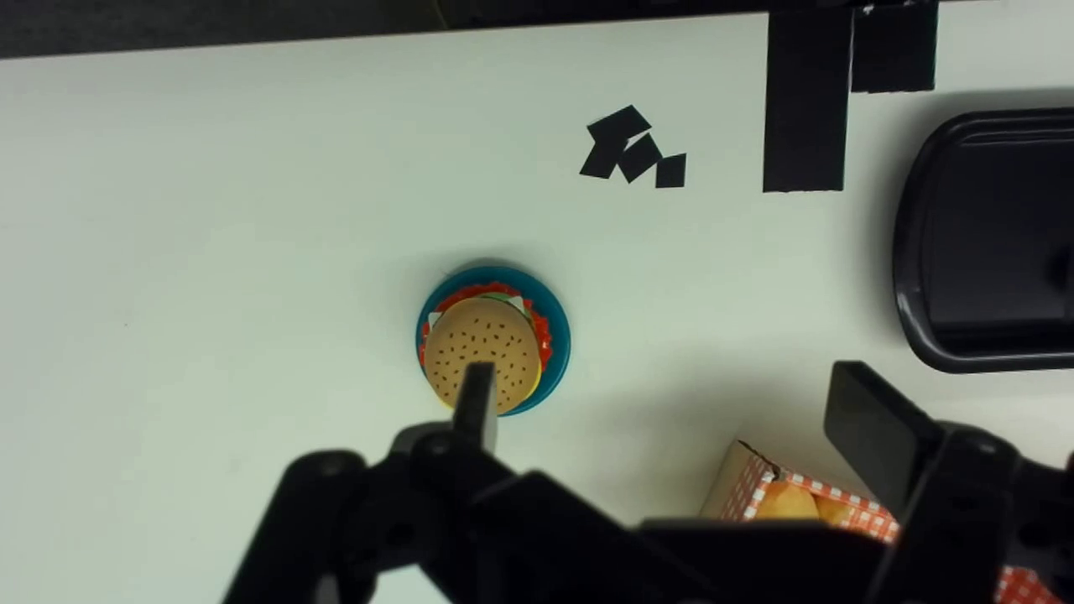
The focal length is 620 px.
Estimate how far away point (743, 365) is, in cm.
41.4
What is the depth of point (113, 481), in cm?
43.7
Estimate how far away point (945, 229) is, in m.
0.392
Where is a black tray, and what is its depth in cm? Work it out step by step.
Location: (982, 262)
Endpoints: (983, 112), (983, 371)
Span in the image = 371 − 112 = 259 px
True span ≈ 15.5 cm
Distance = focal length × true span ÷ span in the image = 620 × 15.5 ÷ 259 = 37.1 cm
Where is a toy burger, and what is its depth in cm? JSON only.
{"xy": [493, 320], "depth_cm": 34.7}
